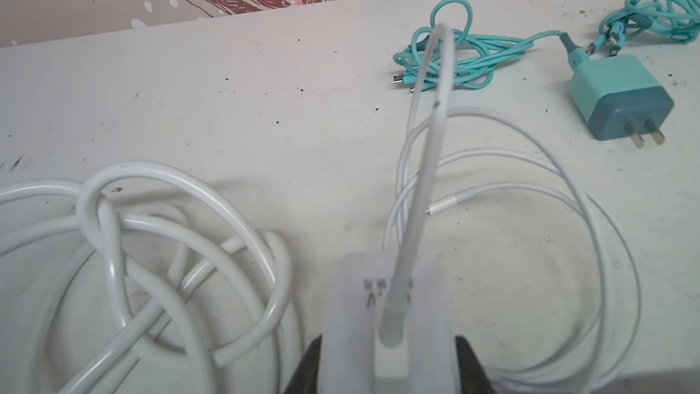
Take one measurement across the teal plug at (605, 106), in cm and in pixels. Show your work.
Actual span ≈ 5.5 cm
Edge pixels: (595, 136), (623, 55)
Span in the image = sqrt((623 - 595)^2 + (136 - 55)^2) = 86 px
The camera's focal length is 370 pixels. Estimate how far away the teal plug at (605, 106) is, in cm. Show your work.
Distance from the camera = focal length * actual span / span in the image = 370 * 5.5 / 86 = 23.7 cm
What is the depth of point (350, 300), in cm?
8.6
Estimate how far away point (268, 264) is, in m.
0.168
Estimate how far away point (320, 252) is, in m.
0.194
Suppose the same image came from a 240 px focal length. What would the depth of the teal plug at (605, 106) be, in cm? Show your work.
Distance from the camera = focal length * actual span / span in the image = 240 * 5.5 / 86 = 15.3 cm
